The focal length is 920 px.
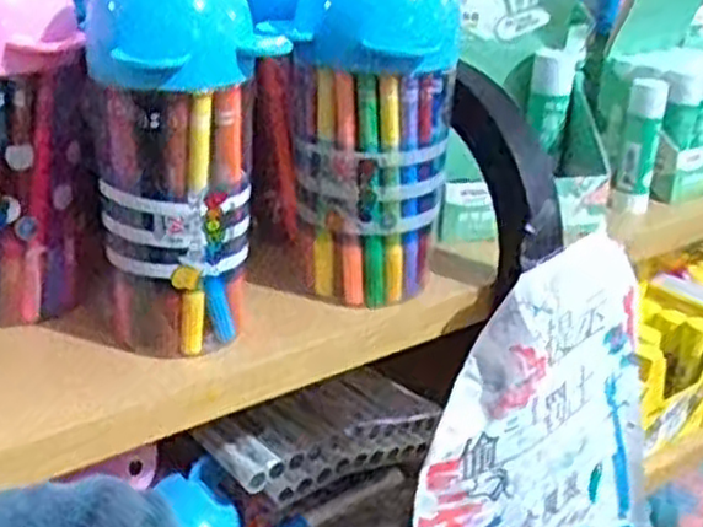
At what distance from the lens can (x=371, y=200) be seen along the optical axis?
0.498 m

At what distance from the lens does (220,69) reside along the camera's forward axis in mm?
418

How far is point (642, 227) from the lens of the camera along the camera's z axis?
0.697 m

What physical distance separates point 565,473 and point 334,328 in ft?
0.719

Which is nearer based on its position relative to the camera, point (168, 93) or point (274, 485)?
point (168, 93)

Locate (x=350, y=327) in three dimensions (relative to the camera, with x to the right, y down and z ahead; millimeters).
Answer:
(0, 36, 514)

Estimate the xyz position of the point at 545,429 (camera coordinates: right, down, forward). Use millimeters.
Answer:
(121, 104, 583)

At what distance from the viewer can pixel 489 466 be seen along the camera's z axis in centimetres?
56.0

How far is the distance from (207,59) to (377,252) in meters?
0.154

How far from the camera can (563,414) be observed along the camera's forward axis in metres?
0.599

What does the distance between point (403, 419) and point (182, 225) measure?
1.060 feet

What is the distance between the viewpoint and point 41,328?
48.4cm

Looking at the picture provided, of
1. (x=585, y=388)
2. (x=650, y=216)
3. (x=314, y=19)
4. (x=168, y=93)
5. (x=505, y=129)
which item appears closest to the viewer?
(x=168, y=93)

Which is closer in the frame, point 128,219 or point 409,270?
point 128,219

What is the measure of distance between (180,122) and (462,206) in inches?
9.47

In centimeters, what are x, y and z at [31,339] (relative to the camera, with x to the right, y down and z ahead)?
(-16.6, 4.0, 47.7)

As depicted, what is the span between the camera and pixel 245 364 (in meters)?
0.476

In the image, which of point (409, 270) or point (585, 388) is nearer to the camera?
point (409, 270)

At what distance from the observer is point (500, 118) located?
54.0 centimetres

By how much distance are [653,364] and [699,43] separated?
0.271 m

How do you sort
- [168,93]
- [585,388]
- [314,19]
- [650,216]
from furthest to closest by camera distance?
1. [650,216]
2. [585,388]
3. [314,19]
4. [168,93]

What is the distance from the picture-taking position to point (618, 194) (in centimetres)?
68.5

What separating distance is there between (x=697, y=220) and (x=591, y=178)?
0.516 feet
